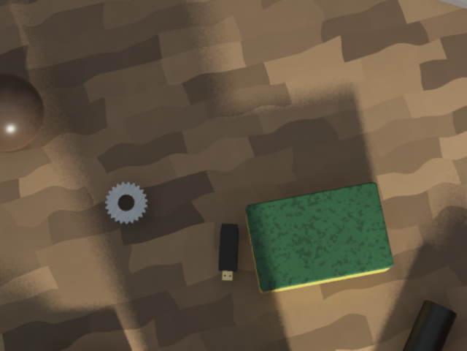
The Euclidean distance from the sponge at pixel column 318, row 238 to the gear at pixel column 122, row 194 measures 147 millimeters.
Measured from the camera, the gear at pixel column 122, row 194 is 738 millimeters away.
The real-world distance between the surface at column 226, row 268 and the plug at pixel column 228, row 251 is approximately 12 millimeters.
